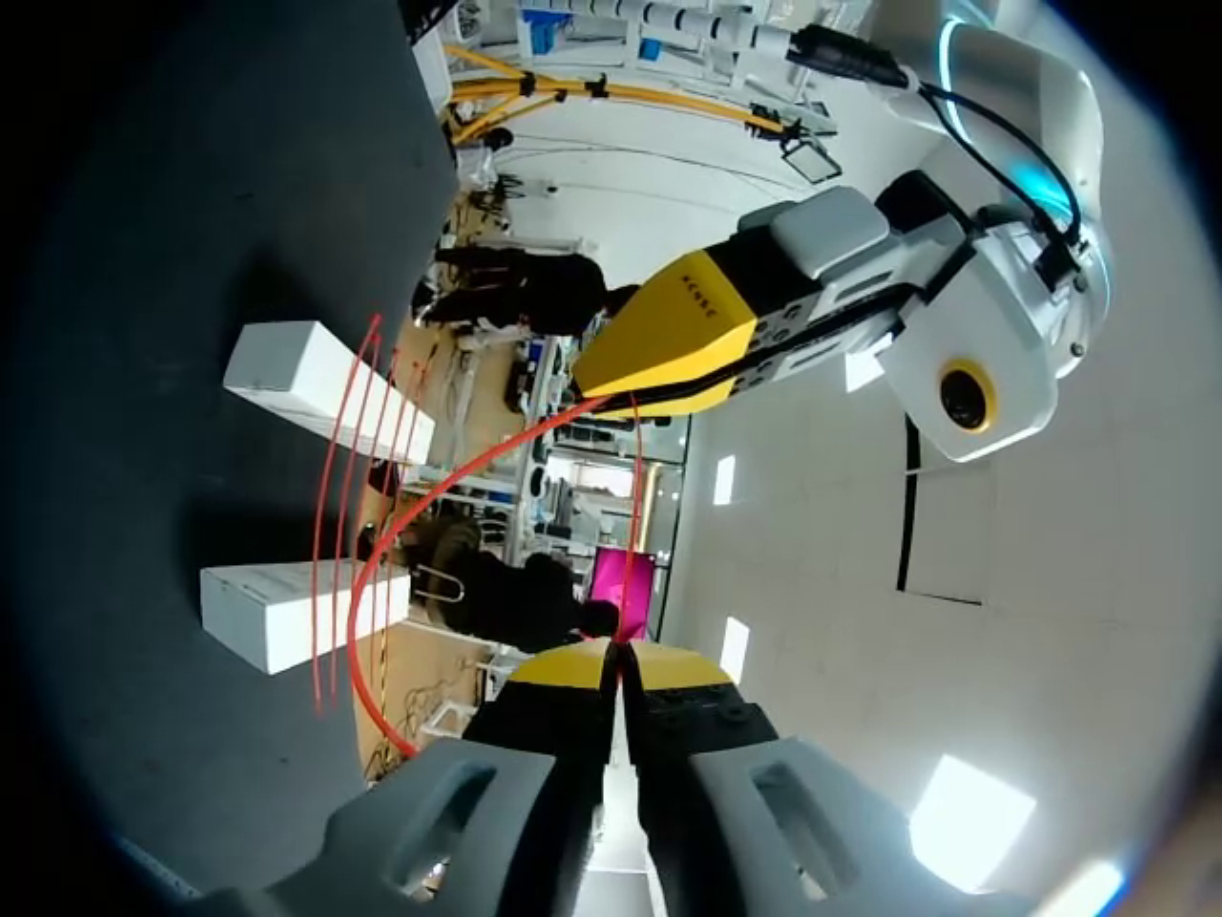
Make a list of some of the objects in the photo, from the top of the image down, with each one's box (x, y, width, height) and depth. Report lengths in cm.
1. white rectangular block: [223, 321, 210, 143]; 22.4 cm
2. magenta monitor screen: [588, 546, 67, 94]; 226.4 cm

